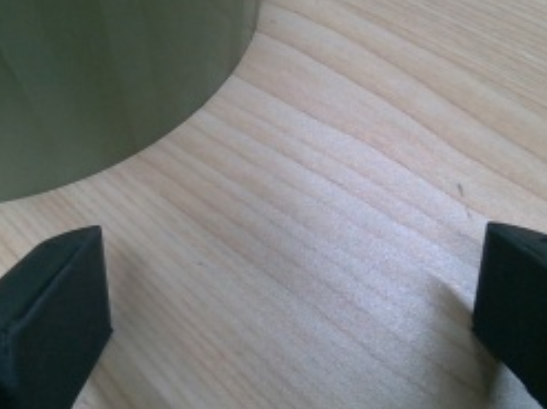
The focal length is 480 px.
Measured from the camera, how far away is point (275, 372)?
97mm

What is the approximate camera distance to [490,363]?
0.326 feet

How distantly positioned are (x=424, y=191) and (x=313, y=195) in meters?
0.03

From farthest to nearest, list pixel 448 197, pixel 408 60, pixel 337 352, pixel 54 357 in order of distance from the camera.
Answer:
1. pixel 408 60
2. pixel 448 197
3. pixel 337 352
4. pixel 54 357

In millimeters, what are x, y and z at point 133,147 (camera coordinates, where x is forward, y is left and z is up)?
(120, 35, 15)

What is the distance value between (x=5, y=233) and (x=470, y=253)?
0.11 m

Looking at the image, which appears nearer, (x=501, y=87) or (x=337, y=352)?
(x=337, y=352)

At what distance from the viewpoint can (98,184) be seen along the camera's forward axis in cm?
11.8

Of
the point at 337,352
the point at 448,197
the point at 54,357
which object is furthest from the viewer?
the point at 448,197

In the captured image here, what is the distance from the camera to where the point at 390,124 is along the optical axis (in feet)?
0.43

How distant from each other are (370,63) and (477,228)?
5.7 centimetres

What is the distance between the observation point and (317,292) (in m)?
0.11

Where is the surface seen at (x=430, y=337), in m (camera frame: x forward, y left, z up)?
(0.102, -0.033, -0.028)

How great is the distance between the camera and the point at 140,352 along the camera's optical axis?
97 millimetres

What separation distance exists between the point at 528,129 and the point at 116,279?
0.11 meters

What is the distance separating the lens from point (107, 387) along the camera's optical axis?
9.3 centimetres

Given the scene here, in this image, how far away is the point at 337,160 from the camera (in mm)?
124

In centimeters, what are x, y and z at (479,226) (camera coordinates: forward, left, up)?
(11.6, -4.8, -0.5)

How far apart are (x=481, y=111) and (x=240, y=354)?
9.2 cm

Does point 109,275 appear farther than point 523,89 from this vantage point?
No

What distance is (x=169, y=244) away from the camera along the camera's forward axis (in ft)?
0.36
